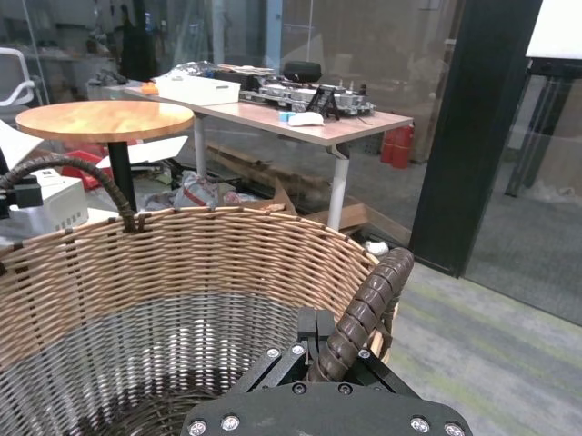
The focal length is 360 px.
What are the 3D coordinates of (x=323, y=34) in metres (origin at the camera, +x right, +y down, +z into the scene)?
(0.170, -0.977, 1.881)

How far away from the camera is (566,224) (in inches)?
57.02

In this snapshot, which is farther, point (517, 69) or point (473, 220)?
point (473, 220)

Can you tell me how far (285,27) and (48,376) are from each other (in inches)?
83.25

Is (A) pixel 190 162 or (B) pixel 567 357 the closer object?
(B) pixel 567 357

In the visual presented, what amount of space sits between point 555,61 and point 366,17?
82.0cm

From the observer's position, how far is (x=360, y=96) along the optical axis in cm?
159.3

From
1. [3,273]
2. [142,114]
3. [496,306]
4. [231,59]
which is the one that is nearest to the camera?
[3,273]

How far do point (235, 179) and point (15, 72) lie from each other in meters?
1.849

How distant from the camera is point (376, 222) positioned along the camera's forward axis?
6.600 feet

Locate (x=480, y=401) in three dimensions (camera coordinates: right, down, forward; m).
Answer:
(0.627, 0.600, 1.175)

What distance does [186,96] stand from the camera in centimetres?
170.4

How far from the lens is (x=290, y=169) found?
250.6cm

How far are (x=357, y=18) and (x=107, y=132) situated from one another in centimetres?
129.2

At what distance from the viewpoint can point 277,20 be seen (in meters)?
2.071

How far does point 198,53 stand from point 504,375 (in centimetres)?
270.4

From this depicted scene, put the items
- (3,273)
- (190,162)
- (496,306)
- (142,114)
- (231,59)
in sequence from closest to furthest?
(3,273) < (142,114) < (496,306) < (231,59) < (190,162)

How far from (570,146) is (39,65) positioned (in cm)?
394.3

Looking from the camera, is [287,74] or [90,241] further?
[287,74]

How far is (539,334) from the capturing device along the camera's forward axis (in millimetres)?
1462

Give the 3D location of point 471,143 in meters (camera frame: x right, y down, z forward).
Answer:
(0.780, -0.329, 1.540)

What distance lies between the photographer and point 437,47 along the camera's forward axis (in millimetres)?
1526

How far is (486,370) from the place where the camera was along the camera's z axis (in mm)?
1288
